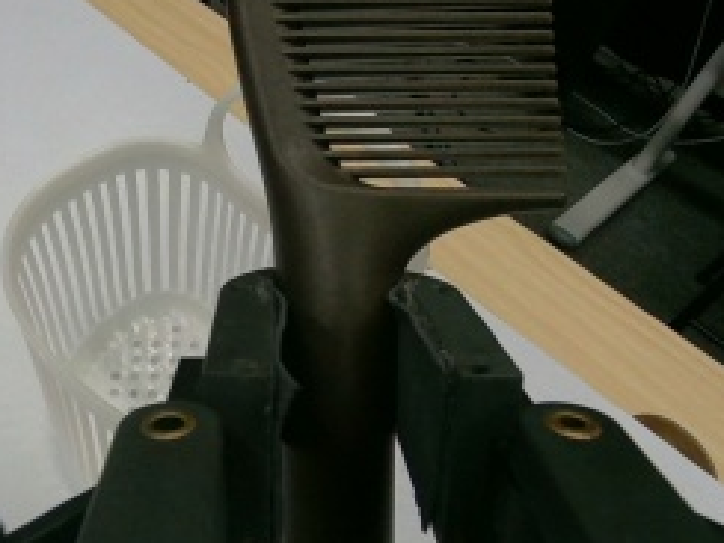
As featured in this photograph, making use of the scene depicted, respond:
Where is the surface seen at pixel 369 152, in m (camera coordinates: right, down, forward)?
(0.001, -0.015, 0.084)

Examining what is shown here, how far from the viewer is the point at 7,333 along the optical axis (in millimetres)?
261

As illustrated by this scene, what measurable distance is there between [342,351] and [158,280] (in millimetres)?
209

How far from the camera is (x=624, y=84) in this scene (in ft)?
5.729

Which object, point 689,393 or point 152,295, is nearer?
point 152,295

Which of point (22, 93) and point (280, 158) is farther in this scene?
point (22, 93)

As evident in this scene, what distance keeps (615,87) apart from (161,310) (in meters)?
1.730

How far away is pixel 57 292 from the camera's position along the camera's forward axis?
0.223m

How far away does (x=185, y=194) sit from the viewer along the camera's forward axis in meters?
0.240

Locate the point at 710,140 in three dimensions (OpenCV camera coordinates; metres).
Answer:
(0.801, -0.302, 1.613)

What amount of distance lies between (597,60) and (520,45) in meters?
1.839

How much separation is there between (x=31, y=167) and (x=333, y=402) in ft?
1.012

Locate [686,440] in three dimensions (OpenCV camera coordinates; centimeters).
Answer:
(16.1, 8.5, 34.3)

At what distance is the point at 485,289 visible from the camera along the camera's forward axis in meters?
0.376

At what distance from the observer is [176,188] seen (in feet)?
0.776

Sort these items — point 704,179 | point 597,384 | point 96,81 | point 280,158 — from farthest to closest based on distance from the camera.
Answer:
point 704,179 > point 96,81 > point 597,384 > point 280,158

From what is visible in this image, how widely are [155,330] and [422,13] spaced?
220 millimetres

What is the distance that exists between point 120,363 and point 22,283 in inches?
3.13

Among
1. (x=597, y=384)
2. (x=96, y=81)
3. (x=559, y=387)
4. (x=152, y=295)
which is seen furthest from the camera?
(x=96, y=81)

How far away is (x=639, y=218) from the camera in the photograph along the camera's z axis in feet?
4.861

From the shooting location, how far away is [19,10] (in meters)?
0.412

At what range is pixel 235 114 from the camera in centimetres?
39.5
